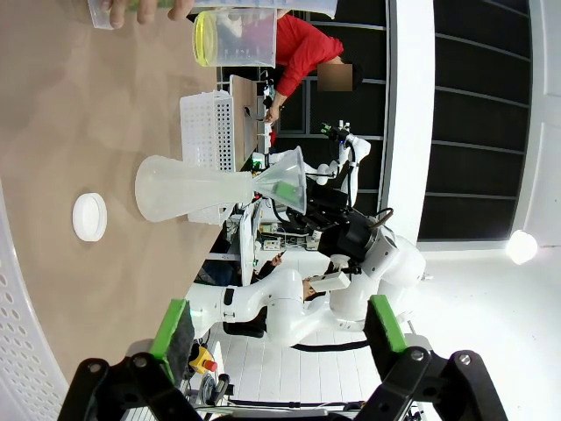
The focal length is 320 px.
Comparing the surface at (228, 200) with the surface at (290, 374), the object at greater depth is the surface at (290, 374).
